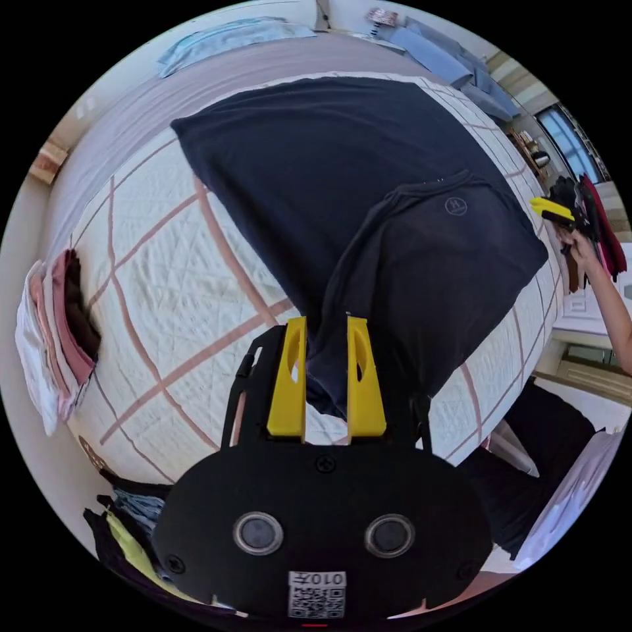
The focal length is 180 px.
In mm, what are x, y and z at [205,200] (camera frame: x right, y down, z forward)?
(-129, -139, 160)

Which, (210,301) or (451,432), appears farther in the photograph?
(451,432)

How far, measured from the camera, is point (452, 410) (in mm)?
208

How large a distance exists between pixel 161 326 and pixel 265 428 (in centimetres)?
19.0

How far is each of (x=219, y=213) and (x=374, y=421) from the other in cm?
22.6

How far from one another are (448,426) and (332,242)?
0.997 ft

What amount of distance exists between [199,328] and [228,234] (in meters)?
0.10

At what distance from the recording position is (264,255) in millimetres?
166

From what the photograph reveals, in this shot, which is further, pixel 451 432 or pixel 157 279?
pixel 451 432

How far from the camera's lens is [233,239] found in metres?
0.17

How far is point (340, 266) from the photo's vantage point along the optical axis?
0.17m

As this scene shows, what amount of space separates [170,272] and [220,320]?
0.09 metres

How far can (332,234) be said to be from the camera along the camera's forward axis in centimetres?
17.3

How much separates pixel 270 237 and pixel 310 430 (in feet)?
0.69

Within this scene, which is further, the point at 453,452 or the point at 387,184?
the point at 453,452

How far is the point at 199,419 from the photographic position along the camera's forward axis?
0.17 metres

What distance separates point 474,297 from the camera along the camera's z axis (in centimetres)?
19.3

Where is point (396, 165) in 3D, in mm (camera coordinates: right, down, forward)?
(104, -205, 176)

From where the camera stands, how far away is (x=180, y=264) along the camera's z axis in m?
0.16

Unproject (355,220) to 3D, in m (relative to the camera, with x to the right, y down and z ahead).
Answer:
(0.040, -0.107, 0.175)

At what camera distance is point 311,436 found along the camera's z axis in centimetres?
18.8
